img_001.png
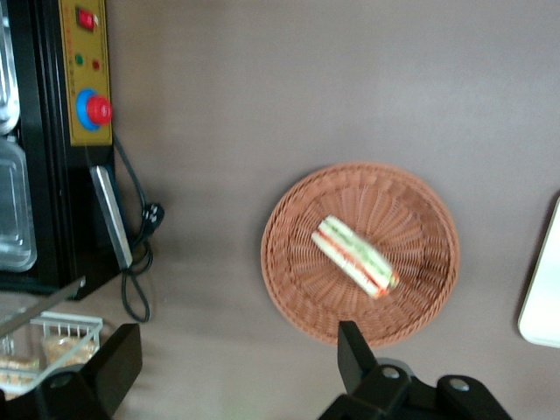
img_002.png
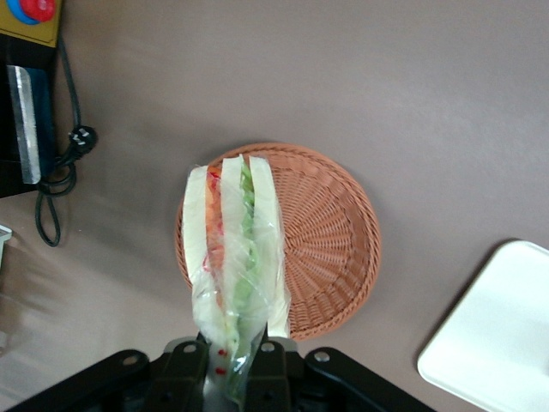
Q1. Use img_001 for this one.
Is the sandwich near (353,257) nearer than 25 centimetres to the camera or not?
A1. no

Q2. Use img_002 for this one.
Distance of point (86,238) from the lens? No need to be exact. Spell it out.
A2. fifty-eight centimetres

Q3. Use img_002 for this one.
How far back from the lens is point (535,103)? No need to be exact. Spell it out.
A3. forty-one centimetres

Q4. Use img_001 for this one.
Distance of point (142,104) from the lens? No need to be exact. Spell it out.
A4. fifty-four centimetres

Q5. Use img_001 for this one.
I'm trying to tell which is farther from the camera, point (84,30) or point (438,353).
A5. point (438,353)

